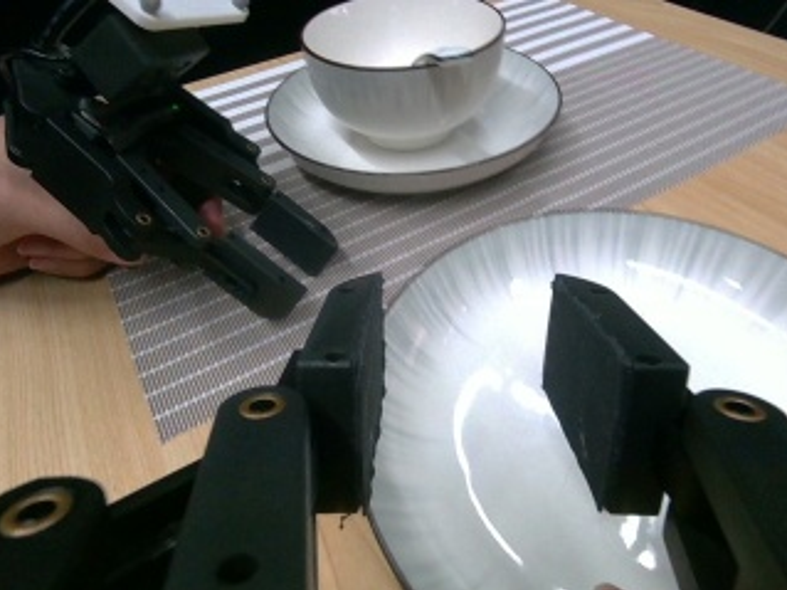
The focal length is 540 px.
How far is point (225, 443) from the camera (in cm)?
6.2
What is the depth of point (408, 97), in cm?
27.1
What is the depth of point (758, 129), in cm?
33.9
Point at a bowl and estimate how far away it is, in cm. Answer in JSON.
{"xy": [376, 40], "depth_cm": 34.0}
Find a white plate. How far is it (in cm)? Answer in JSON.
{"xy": [489, 524], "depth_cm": 16.6}
